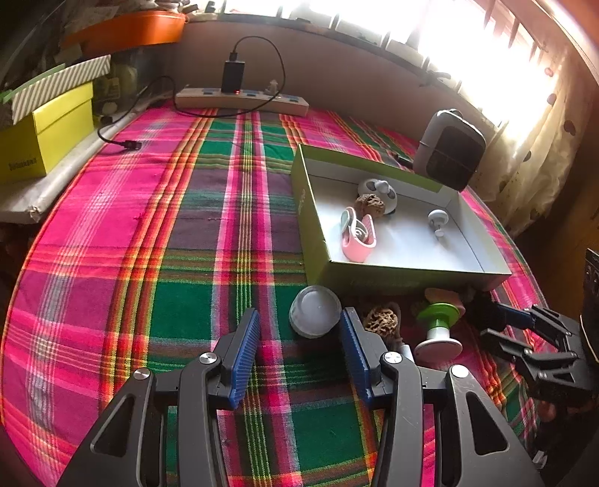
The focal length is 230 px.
The depth of the green-and-white spool at [438, 322] is 0.13 meters.
From the look of it, the grey-white toy at [378, 189] is 0.22 meters from the camera.
The distance of the grey-white toy at [378, 189] from the green-and-white spool at [438, 322] is about 0.14 meters.
